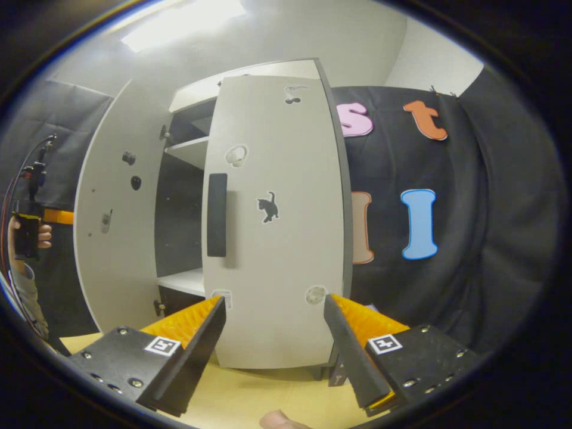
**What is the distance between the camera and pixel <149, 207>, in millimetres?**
434 millimetres

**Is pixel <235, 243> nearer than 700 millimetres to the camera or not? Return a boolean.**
true

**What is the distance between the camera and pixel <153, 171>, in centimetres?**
44.4 centimetres

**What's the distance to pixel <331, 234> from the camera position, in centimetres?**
32.4 centimetres

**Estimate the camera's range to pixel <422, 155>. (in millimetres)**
637 millimetres

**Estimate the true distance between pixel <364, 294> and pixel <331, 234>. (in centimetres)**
54.1 centimetres

